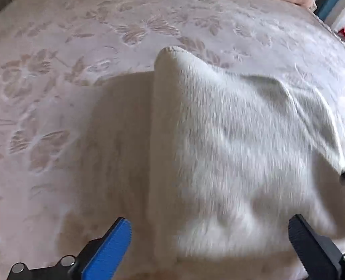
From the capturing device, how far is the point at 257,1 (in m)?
0.73

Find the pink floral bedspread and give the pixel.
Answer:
[41,92]

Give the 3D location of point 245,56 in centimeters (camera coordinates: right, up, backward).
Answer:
(14.3, 17.4, -37.7)

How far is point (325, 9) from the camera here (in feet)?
3.87

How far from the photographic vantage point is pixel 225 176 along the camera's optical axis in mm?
165

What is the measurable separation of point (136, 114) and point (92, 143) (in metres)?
0.07

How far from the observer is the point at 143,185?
0.723 feet

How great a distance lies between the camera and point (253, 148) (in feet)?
0.60

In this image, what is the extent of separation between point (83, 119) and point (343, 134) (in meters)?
0.47

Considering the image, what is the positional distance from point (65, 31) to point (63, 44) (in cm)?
6.6

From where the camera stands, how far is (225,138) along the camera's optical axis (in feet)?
0.60

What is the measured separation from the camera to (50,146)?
22.2 cm

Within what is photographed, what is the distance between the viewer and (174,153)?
6.76 inches

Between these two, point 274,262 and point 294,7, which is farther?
point 294,7

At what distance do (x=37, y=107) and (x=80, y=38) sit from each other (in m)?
0.20

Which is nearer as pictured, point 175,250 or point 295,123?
point 175,250

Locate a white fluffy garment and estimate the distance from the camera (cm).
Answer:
(226,149), 17.7 cm

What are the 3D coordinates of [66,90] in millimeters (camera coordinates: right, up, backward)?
(-155, 73, -262)

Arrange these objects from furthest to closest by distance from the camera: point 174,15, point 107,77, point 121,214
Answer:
point 174,15 > point 107,77 > point 121,214
